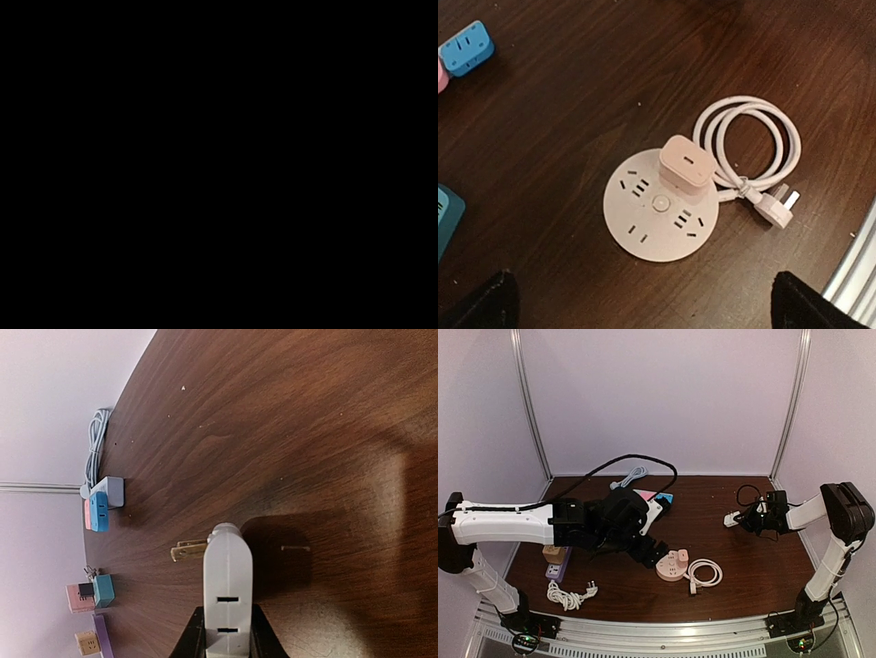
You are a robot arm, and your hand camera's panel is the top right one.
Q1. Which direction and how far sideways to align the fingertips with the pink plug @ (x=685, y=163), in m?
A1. Right 0.030 metres

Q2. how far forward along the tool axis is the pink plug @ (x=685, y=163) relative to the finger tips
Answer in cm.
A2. 13.5 centimetres

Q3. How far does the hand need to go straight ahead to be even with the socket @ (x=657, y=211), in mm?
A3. 143 millimetres

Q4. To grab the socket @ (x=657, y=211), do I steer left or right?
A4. Right

